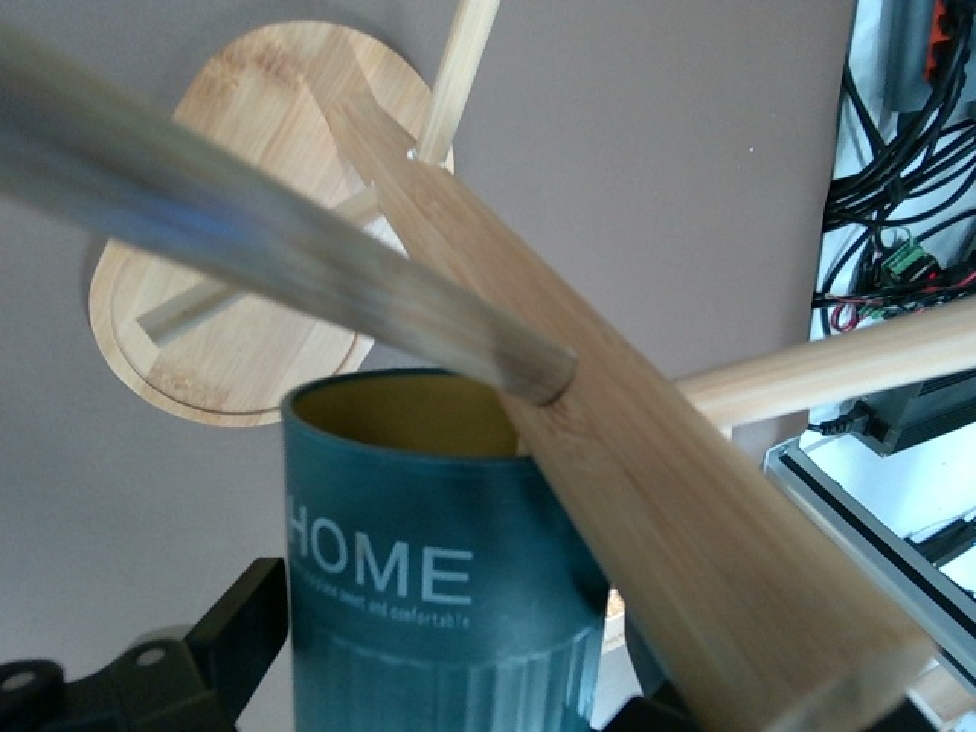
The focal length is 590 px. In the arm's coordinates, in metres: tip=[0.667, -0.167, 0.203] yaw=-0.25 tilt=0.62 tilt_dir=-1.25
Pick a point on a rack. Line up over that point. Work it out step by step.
Rack: pixel (610, 458)
Going straight down, the gripper lands at: (334, 289)
Error right in the image ~ 0.009 m
Error up in the image ~ 0.092 m (measured in the arm's xy plane; from this camera angle, the point appears below the landing spot)
Image right, in the arm's axes = (cos(yaw), sin(yaw)) = (cos(-0.25), sin(-0.25)) = (0.969, -0.247)
Image up, in the arm's axes = (-sin(yaw), cos(yaw)) = (0.247, 0.969)
Move = error right * image right + error up * image up = 0.009 * (0.969, -0.247) + 0.092 * (0.247, 0.969) = (0.031, 0.087) m
Goal = tip + move = (0.667, -0.167) + (0.031, 0.087) = (0.698, -0.080) m
Distance to move = sqrt(0.031**2 + 0.087**2) = 0.092 m
Lined up before the move (within 0.02 m)? 0.092 >= 0.02, so no
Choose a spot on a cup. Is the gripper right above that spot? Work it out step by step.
Cup: pixel (435, 580)
Going straight down, the gripper lands at: (334, 289)
Error right in the image ~ -0.012 m (measured in the arm's xy plane; from this camera angle, the point appears right of the landing spot)
Error up in the image ~ 0.056 m (measured in the arm's xy plane; from this camera angle, the point appears below the landing spot)
Image right, in the arm's axes = (cos(yaw), sin(yaw)) = (cos(-0.25), sin(-0.25)) = (0.969, -0.247)
Image up, in the arm's axes = (-sin(yaw), cos(yaw)) = (0.247, 0.969)
Move = error right * image right + error up * image up = -0.012 * (0.969, -0.247) + 0.056 * (0.247, 0.969) = (0.002, 0.057) m
Goal = tip + move = (0.667, -0.167) + (0.002, 0.057) = (0.669, -0.110) m
Distance to move = sqrt(0.002**2 + 0.057**2) = 0.057 m
Lined up (within 0.02 m)? 0.057 >= 0.02, so no
